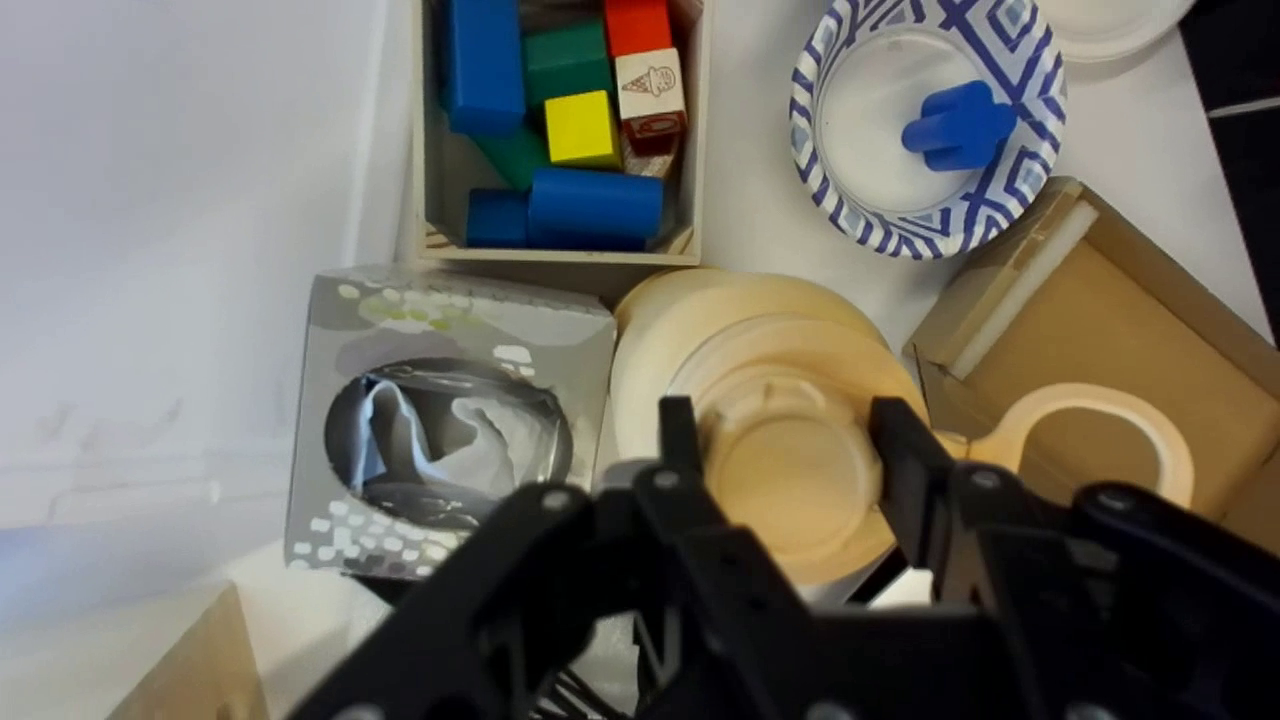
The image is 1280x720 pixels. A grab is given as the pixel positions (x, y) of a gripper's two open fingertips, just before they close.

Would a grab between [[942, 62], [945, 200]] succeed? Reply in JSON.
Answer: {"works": true}

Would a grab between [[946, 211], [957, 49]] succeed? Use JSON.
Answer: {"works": true}

